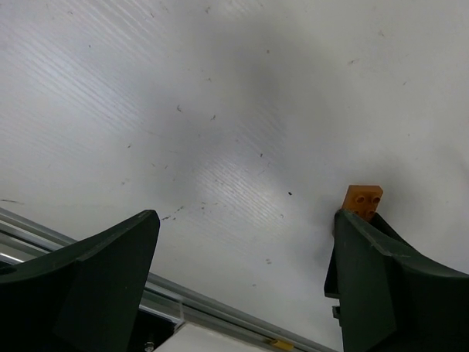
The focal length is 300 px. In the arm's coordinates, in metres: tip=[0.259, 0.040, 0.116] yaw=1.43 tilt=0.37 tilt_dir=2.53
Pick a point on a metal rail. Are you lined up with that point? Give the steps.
Metal rail: pixel (26, 240)
Going straight down, the gripper lands at: (217, 135)
Gap right in the picture ~ -0.173 m
Gap up in the picture ~ -0.088 m
Picture right, in the arm's axes = (cos(yaw), sin(yaw)) = (cos(1.43), sin(1.43)) = (0.140, 0.990)
Picture up, in the arm's axes = (-sin(yaw), cos(yaw)) = (-0.990, 0.140)
Move = gap right * picture right + gap up * picture up = -0.173 * (0.140, 0.990) + (-0.088) * (-0.990, 0.140) = (0.063, -0.184) m
New position = tip + move = (0.259, 0.040) + (0.063, -0.184) = (0.322, -0.144) m
Length of the move = sqrt(0.063**2 + (-0.184)**2) = 0.194 m
Lined up (within 0.02 m)? 0.194 >= 0.02, so no
